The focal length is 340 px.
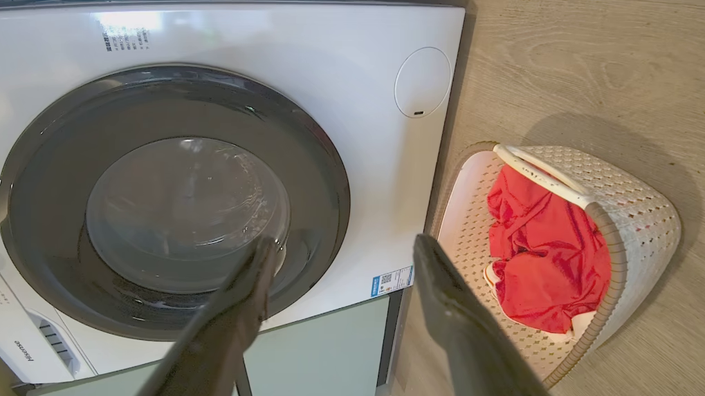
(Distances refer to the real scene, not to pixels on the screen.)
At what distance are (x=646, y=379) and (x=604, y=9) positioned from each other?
436 millimetres

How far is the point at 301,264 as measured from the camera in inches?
25.00

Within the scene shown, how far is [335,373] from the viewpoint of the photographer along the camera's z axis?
93.6 cm

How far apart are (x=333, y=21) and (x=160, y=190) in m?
0.359

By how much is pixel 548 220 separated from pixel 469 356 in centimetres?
41.0

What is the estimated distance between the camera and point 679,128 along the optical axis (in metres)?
0.342

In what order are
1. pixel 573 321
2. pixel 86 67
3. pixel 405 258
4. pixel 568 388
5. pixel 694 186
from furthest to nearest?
pixel 405 258 > pixel 568 388 > pixel 573 321 > pixel 86 67 > pixel 694 186

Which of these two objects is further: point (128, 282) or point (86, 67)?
point (128, 282)

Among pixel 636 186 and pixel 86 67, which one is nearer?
pixel 636 186

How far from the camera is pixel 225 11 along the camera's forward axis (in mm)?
414

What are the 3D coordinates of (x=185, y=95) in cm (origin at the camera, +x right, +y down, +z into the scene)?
(-20.6, -12.6, 40.4)

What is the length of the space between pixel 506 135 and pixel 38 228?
687 mm

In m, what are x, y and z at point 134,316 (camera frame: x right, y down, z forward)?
(-0.362, 0.196, 0.550)

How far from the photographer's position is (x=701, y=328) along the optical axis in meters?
0.348

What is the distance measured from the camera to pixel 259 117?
0.455 m

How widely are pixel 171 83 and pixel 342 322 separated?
649 mm

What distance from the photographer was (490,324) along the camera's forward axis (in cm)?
7.7

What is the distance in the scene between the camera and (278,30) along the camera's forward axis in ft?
1.464

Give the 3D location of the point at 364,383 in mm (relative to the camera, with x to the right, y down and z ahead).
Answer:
(35, 556, 1030)

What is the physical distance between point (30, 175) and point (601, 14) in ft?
2.326

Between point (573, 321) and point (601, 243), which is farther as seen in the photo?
point (573, 321)

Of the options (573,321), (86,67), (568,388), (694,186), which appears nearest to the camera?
(694,186)

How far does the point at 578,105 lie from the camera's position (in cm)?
43.6
